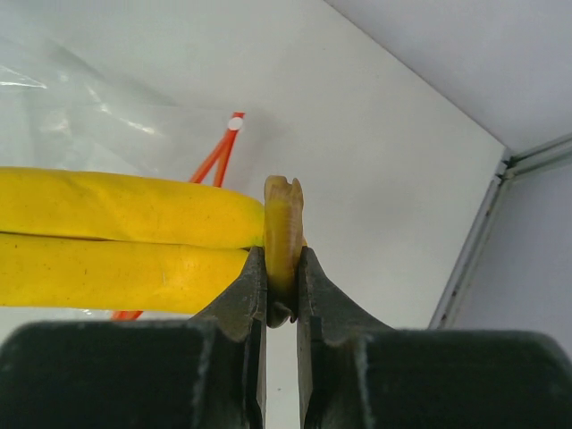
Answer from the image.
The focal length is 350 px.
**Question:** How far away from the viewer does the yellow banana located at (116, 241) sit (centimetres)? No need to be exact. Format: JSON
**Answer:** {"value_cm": 18}

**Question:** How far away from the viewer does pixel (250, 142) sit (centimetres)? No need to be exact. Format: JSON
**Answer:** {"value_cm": 43}

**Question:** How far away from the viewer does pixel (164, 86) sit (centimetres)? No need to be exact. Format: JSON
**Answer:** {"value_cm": 41}

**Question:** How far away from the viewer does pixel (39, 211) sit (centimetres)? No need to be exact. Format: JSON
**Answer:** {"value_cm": 17}

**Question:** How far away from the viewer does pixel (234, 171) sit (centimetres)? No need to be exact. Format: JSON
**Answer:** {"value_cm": 41}

